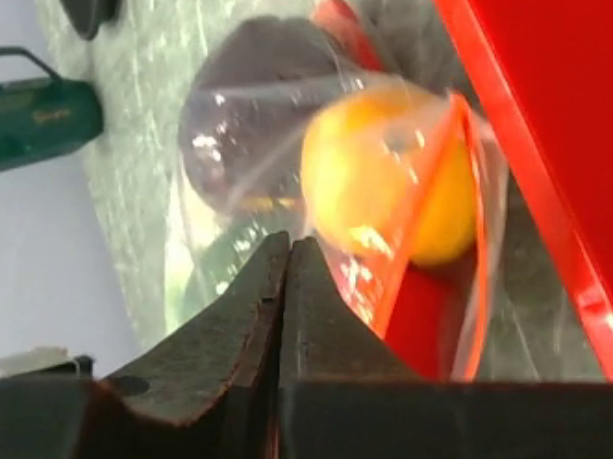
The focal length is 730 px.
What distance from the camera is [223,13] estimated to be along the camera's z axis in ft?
1.491

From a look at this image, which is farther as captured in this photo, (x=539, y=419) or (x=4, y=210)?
(x=4, y=210)

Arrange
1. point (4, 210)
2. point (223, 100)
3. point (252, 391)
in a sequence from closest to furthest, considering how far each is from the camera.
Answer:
1. point (252, 391)
2. point (223, 100)
3. point (4, 210)

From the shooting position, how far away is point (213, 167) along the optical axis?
290mm

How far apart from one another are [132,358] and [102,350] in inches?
1.35

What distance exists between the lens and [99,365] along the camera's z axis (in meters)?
0.825

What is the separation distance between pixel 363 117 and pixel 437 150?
31mm

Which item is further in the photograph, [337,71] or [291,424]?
[337,71]

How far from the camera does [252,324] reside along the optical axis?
0.322 ft

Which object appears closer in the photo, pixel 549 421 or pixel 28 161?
pixel 549 421

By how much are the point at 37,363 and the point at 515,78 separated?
30.3 cm

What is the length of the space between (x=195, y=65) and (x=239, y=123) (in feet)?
0.805

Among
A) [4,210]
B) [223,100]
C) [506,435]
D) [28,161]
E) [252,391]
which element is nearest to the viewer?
[506,435]

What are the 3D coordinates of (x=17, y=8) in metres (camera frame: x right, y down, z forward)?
(-0.337, -0.258, 0.831)

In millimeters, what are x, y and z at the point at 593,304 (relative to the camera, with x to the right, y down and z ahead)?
(72, 19, 182)

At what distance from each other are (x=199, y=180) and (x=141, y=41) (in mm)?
318

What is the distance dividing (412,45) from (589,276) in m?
0.172

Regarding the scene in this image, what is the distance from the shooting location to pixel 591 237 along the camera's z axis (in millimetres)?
181

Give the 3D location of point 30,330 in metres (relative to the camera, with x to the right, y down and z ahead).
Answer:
(-0.298, 0.108, 0.800)

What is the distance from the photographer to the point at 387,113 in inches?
9.28

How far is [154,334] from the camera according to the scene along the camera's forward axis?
75.8cm

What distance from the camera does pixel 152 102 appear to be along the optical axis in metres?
0.591

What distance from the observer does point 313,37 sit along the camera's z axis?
0.910 ft
